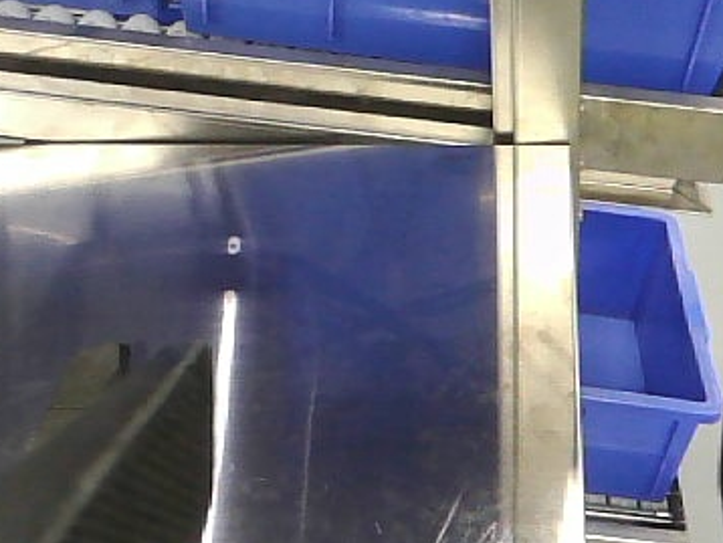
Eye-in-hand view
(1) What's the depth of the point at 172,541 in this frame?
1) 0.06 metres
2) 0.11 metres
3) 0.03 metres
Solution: 2)
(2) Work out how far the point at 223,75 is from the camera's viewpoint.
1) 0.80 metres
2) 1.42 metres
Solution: 1)
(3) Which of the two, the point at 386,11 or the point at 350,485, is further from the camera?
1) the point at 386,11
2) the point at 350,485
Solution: 1)
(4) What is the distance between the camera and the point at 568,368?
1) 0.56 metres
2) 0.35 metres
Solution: 1)
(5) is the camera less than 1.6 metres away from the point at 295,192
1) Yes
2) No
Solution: 1)
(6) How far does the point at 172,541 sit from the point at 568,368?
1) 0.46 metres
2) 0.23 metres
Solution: 1)
